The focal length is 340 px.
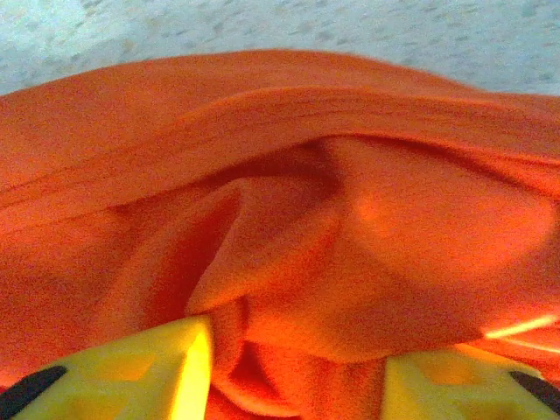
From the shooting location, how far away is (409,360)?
0.07m

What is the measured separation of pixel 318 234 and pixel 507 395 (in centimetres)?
4.3

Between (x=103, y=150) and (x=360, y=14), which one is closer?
(x=103, y=150)

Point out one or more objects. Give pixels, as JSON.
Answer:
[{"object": "t-shirt", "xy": [350, 227]}]

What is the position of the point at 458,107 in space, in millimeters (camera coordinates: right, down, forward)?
(43, -25, 81)

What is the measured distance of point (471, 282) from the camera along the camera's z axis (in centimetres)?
6.7

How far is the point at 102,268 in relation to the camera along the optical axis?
10.4cm

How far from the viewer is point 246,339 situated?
0.271 feet

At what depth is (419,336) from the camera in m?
0.07

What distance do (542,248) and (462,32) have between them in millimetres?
123

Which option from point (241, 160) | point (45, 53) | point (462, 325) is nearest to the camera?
point (462, 325)

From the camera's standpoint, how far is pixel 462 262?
0.224 feet

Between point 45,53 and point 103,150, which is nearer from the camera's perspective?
point 103,150

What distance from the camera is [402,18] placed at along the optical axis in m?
0.15

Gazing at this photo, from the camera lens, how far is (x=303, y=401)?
3.26 inches

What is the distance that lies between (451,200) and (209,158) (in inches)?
2.42

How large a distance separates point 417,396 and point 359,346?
17 millimetres

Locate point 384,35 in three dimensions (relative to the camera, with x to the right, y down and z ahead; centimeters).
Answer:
(4.5, -7.6, 14.7)
